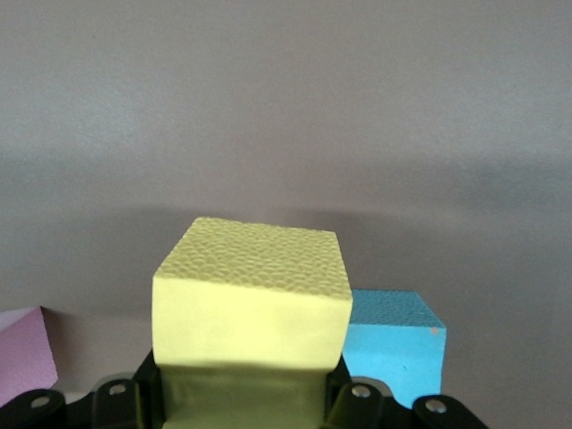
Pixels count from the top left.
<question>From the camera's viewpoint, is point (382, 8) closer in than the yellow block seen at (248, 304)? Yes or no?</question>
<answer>No</answer>
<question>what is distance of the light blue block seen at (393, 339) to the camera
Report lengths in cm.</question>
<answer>22.6 centimeters</answer>
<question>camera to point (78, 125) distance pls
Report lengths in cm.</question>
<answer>26.1 centimeters</answer>
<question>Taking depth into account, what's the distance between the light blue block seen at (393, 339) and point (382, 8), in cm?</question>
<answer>20.1 centimeters</answer>
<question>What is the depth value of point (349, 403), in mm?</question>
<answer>109 millimeters</answer>
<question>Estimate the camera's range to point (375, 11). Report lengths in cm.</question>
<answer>25.1 centimeters</answer>
